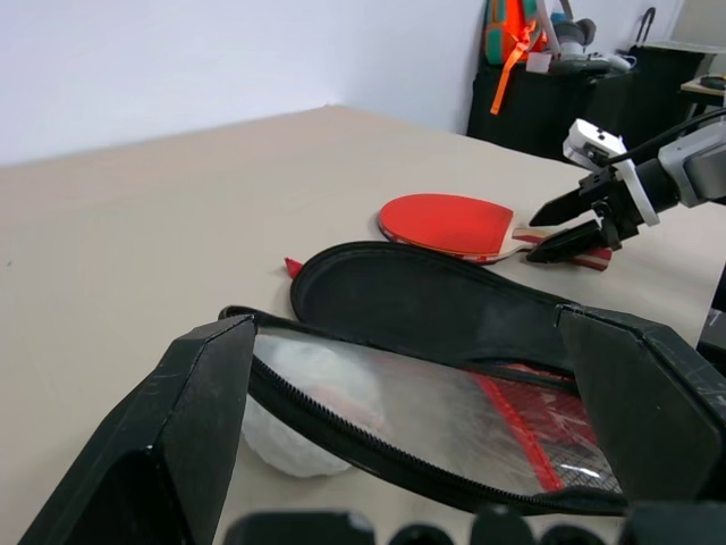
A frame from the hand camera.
Q1. what depth is the spot at (487,325) at
A: 26.4 inches B: 13.5 inches
A1. B: 13.5 inches

Q2. How far is the spot at (402,288) from the spot at (499,34)?
A: 9.9 inches B: 19.7 inches C: 5.0 inches D: 39.4 inches
A2. D: 39.4 inches

Q3. If I drew a straight line from the spot at (525,357) to the spot at (487,325), how long would it be?
A: 1.8 inches B: 3.3 inches
A3. A: 1.8 inches

Q4. distance camera the spot at (489,343)
A: 12.8 inches B: 8.6 inches C: 19.0 inches
A4. A: 12.8 inches

Q5. Camera distance of the spot at (218,412)?
A: 2.0 inches B: 3.0 inches
A5. B: 3.0 inches

